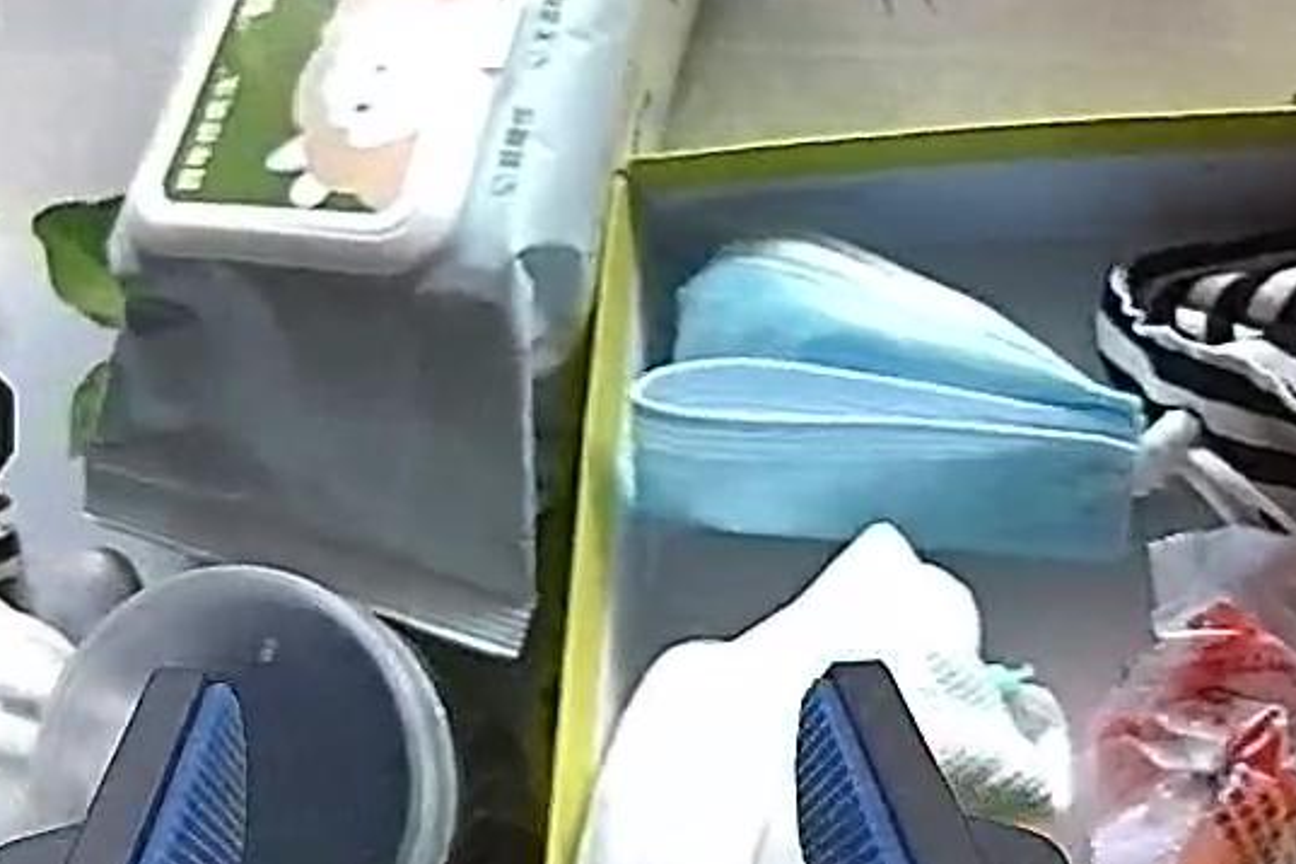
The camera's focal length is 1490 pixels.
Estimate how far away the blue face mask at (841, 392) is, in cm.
24.4
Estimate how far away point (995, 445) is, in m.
0.227
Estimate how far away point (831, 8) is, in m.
0.307
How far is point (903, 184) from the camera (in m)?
0.257
